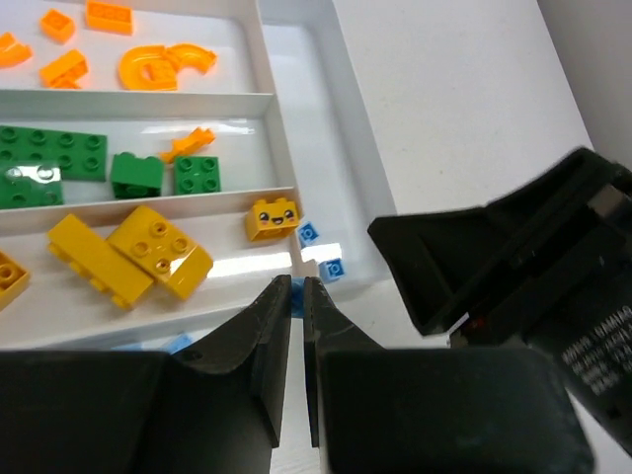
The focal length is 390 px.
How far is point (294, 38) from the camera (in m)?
0.37
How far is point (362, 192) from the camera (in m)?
0.35
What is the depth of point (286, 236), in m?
0.30
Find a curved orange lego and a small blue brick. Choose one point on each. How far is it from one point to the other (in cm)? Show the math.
Curved orange lego: pixel (190, 54), depth: about 31.1 cm
Small blue brick: pixel (332, 271), depth: about 30.8 cm
Difference across the image: about 20.9 cm
Depth difference = 31.1 - 30.8 = 0.3 cm
Straight-line distance = sqrt(difference across the image^2 + depth difference^2) = sqrt(20.9^2 + 0.3^2) = 20.9 cm
